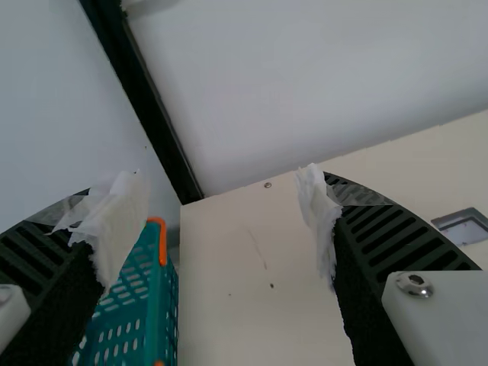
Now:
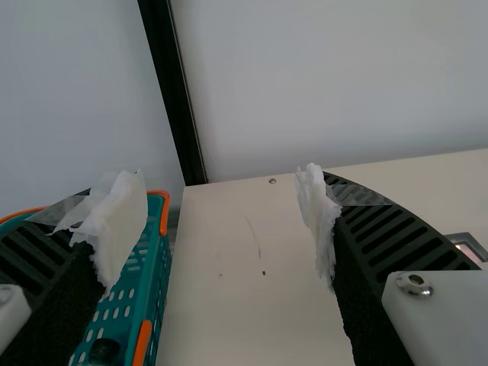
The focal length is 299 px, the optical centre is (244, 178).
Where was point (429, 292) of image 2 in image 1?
on the gripper
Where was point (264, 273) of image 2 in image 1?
[272, 285]
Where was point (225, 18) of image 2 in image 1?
[188, 30]
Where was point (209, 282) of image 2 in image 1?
[218, 304]
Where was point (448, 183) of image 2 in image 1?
[446, 157]
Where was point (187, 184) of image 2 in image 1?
[182, 202]
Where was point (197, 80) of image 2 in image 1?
[172, 97]
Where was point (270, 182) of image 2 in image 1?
[265, 187]
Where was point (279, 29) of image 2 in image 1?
[246, 31]
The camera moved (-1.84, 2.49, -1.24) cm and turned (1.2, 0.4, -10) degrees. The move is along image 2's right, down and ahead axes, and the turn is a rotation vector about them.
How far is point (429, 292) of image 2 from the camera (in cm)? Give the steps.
Match in image 1: it moves with the camera, so can't triangulate
Depth by eye ≈ 6.3 cm
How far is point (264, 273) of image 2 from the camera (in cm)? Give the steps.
Match in image 1: (272, 285)
Lens distortion: small
Corrected for the turn = (272, 285) rotated by (-1.2, -0.4, 10) degrees = (250, 295)
Parallax in y = 295 - 273 = 22 px
Pixels from centre = 295 - 178 = 117 px
Depth = (focal length · move down - pixels from centre · move ahead) / parallax = (299 · 2.49 - 117 · (-1.24)) / 22 = (744.51 - (-145.08)) / 22 = 889.59 / 22 = 40.4 cm
